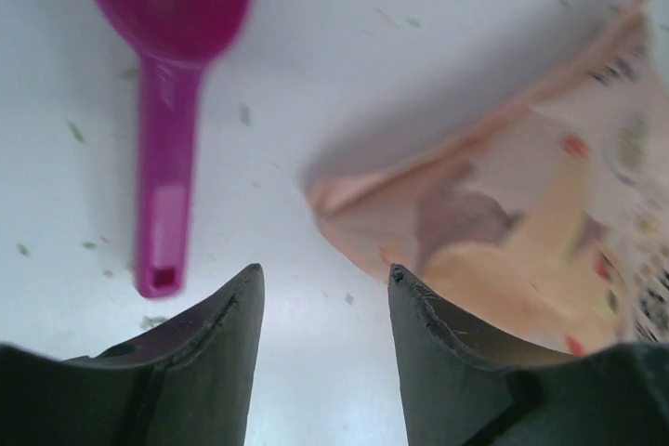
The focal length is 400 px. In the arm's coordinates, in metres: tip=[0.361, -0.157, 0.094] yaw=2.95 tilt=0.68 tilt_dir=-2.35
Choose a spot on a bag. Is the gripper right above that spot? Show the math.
Bag: at (550, 220)
Where the gripper would land: (264, 211)
Gap right in the picture ≈ 0.162 m
Gap up in the picture ≈ -0.011 m
Picture right, in the arm's axes = (cos(yaw), sin(yaw)) = (cos(2.95), sin(2.95)) = (-0.982, 0.190)
Picture up, in the arm's axes = (-sin(yaw), cos(yaw)) = (-0.190, -0.982)
Move = gap right * picture right + gap up * picture up = 0.162 * (-0.982, 0.190) + (-0.011) * (-0.190, -0.982) = (-0.157, 0.042) m
Goal = tip + move = (0.361, -0.157) + (-0.157, 0.042) = (0.204, -0.115) m
Length of the move = sqrt((-0.157)^2 + 0.042^2) = 0.163 m
Lined up (within 0.02 m)? 0.163 >= 0.02, so no
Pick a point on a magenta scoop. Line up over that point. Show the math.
Magenta scoop: at (178, 32)
Where the gripper would land: (264, 211)
Gap right in the picture ≈ -0.039 m
Gap up in the picture ≈ 0.085 m
Picture right, in the arm's axes = (cos(yaw), sin(yaw)) = (cos(2.95), sin(2.95)) = (-0.982, 0.190)
Picture up, in the arm's axes = (-sin(yaw), cos(yaw)) = (-0.190, -0.982)
Move = gap right * picture right + gap up * picture up = -0.039 * (-0.982, 0.190) + 0.085 * (-0.190, -0.982) = (0.022, -0.091) m
Goal = tip + move = (0.361, -0.157) + (0.022, -0.091) = (0.383, -0.248) m
Length of the move = sqrt(0.022^2 + (-0.091)^2) = 0.094 m
Lined up before the move (within 0.02 m)? 0.094 >= 0.02, so no
